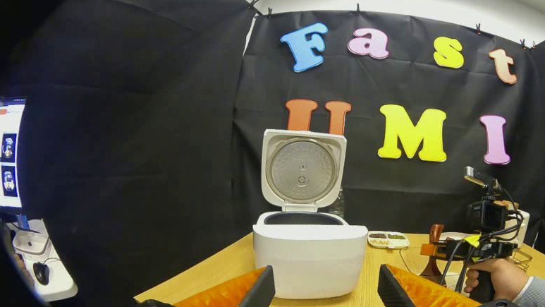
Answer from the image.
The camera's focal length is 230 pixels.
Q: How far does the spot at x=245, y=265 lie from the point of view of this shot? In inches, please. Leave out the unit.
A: 21.2
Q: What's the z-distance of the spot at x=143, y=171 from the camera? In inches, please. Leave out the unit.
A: 30.9
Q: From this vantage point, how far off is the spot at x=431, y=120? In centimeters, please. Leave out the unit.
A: 85.1
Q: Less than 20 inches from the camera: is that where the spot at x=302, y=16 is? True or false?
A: False
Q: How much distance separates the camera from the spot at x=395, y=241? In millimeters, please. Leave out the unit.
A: 649
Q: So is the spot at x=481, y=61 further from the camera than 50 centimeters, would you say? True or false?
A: True
